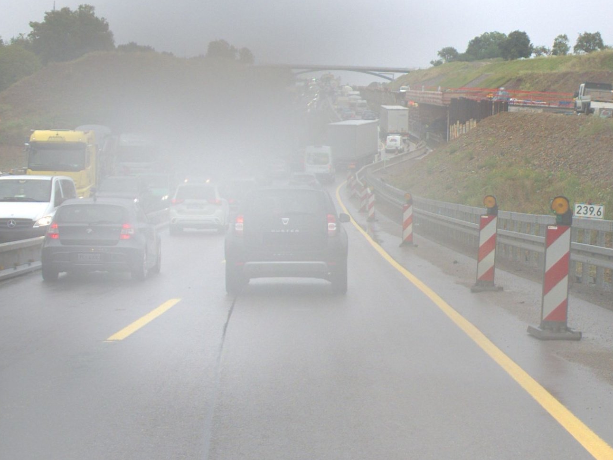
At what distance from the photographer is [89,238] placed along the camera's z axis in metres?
26.2

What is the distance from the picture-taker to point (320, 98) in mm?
23035

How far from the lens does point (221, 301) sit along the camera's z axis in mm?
22844

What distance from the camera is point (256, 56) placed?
75.4 ft

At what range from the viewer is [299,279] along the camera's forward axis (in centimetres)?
2322

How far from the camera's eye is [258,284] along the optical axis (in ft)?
75.5

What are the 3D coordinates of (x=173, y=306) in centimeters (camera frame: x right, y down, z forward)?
(-172, 98, 2113)

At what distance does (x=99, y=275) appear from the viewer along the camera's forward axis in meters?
26.3

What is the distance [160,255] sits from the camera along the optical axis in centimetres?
2653

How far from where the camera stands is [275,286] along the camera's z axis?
23096 millimetres
